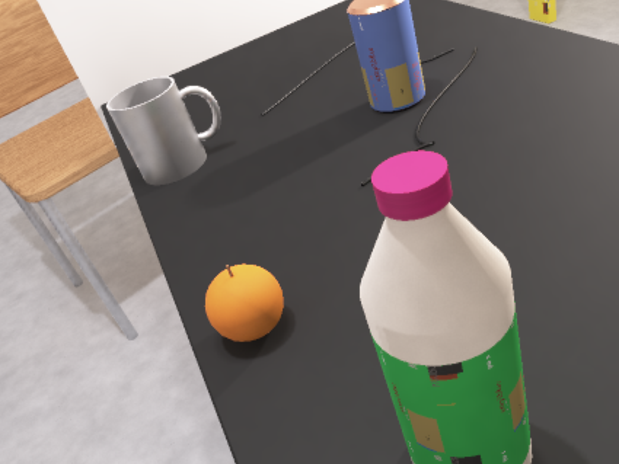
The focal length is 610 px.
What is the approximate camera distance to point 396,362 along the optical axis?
0.270 meters

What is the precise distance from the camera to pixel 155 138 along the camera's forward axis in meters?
0.700

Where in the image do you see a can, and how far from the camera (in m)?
(388, 50), 0.665 m

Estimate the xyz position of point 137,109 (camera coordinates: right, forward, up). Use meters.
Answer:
(-0.189, 0.679, 0.134)

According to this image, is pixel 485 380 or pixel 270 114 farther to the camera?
pixel 270 114

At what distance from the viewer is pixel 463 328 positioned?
9.68 inches

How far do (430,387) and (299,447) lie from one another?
144mm

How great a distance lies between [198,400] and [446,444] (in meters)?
1.095

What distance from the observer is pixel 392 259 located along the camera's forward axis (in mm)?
251

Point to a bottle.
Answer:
(446, 336)

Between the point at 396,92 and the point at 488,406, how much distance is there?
47.9cm

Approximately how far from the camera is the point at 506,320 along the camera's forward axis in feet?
0.851

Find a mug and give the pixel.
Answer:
(162,128)

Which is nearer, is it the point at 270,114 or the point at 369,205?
the point at 369,205

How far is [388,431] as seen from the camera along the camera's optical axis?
373 millimetres

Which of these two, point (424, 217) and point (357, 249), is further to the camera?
point (357, 249)

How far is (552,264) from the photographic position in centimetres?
44.7

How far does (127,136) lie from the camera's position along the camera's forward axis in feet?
2.312

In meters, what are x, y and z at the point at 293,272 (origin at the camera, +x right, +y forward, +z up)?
(-0.014, 0.526, -0.035)

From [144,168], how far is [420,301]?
1.795 feet
